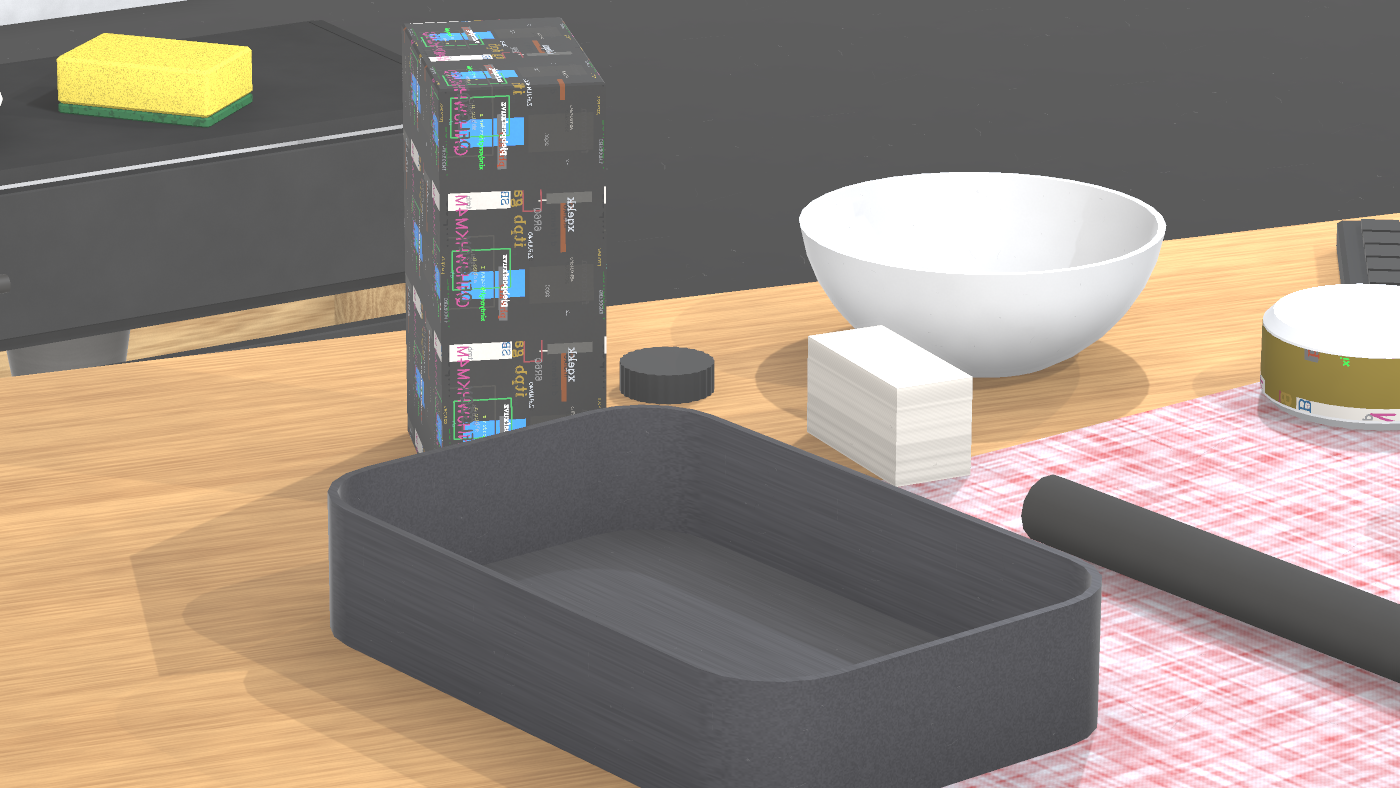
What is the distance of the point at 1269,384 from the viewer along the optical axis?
1975mm

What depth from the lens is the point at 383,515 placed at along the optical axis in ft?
5.79

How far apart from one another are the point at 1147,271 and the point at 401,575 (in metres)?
0.42

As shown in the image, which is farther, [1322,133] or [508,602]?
[1322,133]

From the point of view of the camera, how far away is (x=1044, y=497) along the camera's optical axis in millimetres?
1814

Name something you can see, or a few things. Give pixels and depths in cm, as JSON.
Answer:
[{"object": "box", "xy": [502, 227], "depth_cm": 182.7}, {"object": "block", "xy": [889, 405], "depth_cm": 188.4}]

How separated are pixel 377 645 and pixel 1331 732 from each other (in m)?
0.32

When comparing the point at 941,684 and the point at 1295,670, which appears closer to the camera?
the point at 941,684

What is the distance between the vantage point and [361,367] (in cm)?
202.4

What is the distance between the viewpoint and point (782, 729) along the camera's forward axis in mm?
1573

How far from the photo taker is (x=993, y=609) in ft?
5.61

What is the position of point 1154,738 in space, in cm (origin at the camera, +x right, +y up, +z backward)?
(14.7, -11.1, -165.6)

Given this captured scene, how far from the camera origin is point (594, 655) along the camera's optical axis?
1.62 metres

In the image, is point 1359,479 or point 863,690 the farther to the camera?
point 1359,479

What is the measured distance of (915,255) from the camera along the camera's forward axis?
6.847 ft

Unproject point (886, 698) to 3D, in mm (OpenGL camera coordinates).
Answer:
(58, -95, -1591)

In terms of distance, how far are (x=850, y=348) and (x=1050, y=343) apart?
0.340 feet

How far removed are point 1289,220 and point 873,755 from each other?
320.7 cm
